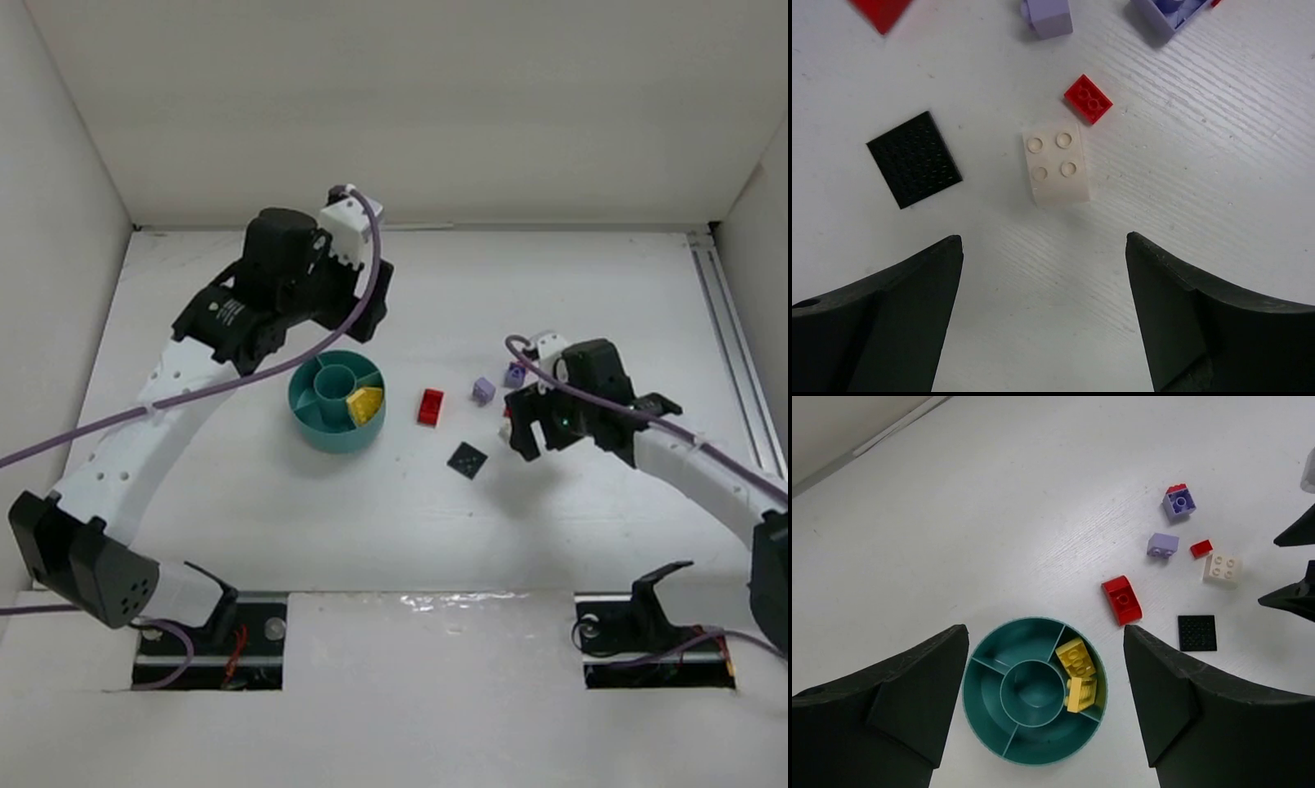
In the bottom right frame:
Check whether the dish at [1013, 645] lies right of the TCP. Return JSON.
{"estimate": false}

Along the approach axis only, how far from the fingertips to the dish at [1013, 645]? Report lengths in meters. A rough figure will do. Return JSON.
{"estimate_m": 0.12}

